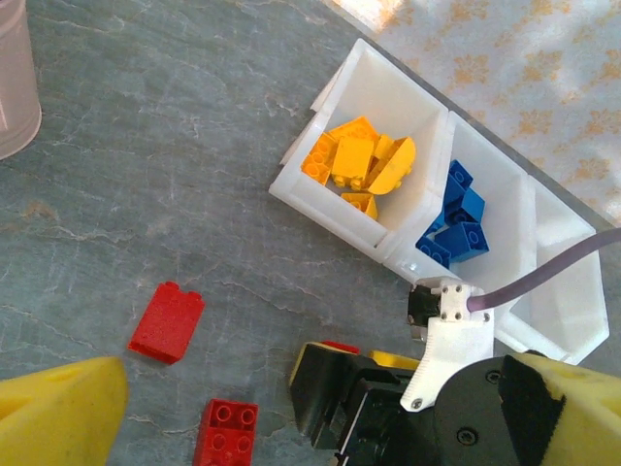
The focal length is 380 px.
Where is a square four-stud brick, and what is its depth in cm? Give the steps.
Location: (225, 435)
Edges: (199, 431), (254, 439)
Size in pixels = √((254 − 199)² + (439 − 431)²) = 56 px
Real size ≈ 3.5 cm
Distance from the camera = focal length × real size ÷ size in pixels = 380 × 3.5 ÷ 56 = 23.8 cm
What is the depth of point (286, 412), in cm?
27.8
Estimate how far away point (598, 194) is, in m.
0.68
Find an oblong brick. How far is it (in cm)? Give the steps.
Location: (167, 321)
Edges: (144, 312), (192, 333)
Size in pixels = √((192 − 144)² + (333 − 312)²) = 52 px
Real size ≈ 3.1 cm
Distance from the camera = focal length × real size ÷ size in pixels = 380 × 3.1 ÷ 52 = 22.7 cm
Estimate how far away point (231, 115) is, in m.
0.36
